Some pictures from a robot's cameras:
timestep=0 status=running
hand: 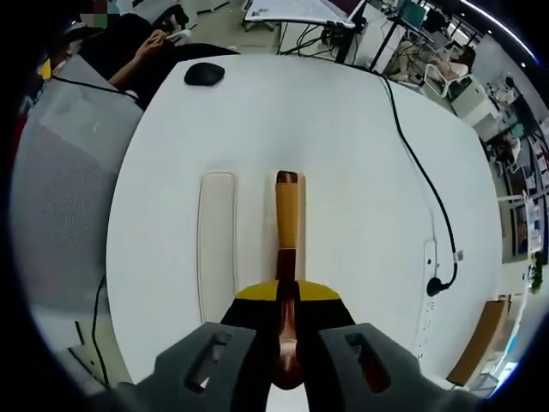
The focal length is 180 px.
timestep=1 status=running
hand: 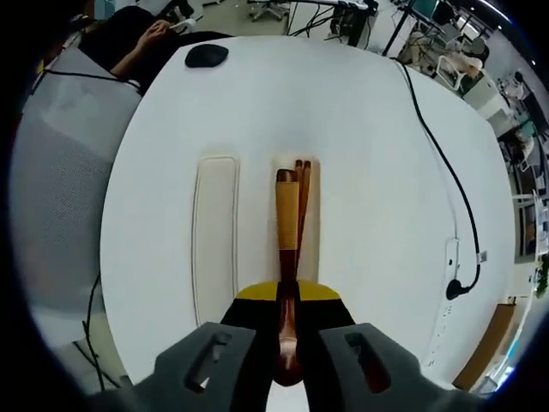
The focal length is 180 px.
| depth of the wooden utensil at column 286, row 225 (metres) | 0.127 |
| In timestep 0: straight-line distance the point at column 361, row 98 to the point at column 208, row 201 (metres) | 0.370 |
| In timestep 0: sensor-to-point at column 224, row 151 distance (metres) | 0.263 |
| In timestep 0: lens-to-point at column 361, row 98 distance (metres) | 0.331 |
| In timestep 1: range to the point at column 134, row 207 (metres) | 0.196 |
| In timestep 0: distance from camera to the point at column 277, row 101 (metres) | 0.302 |
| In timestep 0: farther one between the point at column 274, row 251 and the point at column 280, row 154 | point at column 280, row 154 |
